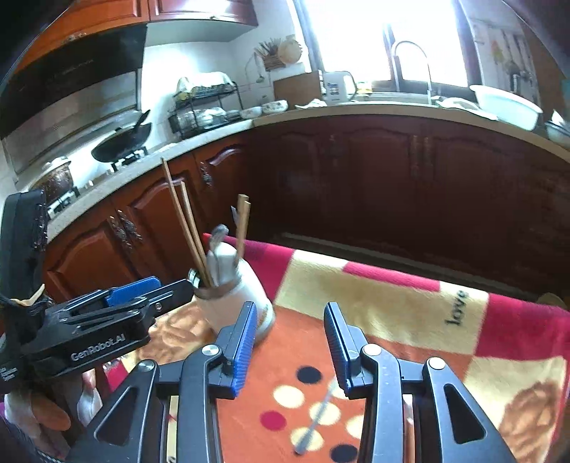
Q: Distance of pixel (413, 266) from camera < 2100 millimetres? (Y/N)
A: Y
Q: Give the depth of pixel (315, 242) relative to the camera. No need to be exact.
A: 1306 millimetres
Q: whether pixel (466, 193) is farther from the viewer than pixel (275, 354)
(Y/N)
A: Y
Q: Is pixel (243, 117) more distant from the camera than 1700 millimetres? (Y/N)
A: N
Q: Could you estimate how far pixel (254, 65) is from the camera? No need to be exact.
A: 1244 millimetres
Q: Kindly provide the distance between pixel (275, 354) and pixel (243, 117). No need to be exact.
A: 1436 millimetres
